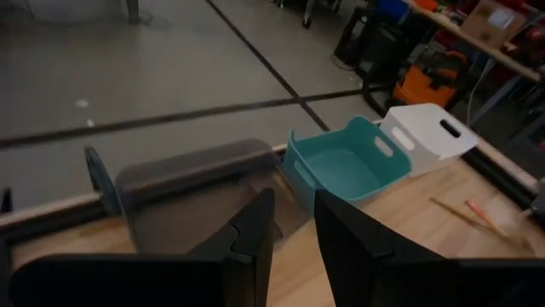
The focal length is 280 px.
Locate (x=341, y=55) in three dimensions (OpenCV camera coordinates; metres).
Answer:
(0.777, -1.154, 3.163)

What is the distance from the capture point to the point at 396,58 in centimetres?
280.8

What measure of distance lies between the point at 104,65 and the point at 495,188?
7.028 feet

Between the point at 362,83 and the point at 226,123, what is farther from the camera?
the point at 362,83

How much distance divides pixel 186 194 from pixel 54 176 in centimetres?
118.1

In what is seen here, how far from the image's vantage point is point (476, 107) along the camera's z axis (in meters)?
2.891

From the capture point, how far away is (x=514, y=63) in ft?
6.922

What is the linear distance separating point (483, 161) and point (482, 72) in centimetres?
259.4

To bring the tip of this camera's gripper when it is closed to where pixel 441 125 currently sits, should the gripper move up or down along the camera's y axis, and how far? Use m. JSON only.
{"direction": "up", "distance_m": 0.093}

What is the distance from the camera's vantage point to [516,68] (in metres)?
2.104

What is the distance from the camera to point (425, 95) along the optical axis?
8.076 feet

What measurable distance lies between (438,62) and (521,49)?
642 mm

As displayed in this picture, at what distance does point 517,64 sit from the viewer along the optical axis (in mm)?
2100

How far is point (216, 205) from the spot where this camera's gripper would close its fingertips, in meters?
0.292

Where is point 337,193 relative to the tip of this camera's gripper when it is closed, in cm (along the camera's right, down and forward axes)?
(9.8, 4.4, 36.0)

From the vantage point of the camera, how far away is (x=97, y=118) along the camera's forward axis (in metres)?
1.497

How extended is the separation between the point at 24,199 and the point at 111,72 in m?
1.010

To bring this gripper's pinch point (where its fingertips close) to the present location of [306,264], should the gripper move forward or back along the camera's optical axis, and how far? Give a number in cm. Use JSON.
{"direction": "forward", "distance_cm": 25.8}

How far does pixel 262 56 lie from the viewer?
2.622 meters

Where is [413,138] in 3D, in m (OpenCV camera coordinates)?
(0.268, -0.034, 0.529)

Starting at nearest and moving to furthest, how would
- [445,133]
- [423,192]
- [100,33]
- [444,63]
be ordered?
[423,192] < [445,133] < [100,33] < [444,63]

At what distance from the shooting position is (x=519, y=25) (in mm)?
2146

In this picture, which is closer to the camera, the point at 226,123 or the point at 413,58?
the point at 226,123

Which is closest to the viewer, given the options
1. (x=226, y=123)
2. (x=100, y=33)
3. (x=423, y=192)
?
(x=423, y=192)

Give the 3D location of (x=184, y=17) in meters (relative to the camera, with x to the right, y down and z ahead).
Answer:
(-0.888, -1.366, 2.700)

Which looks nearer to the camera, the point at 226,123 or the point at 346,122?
the point at 226,123

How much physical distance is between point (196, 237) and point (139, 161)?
119.9 cm
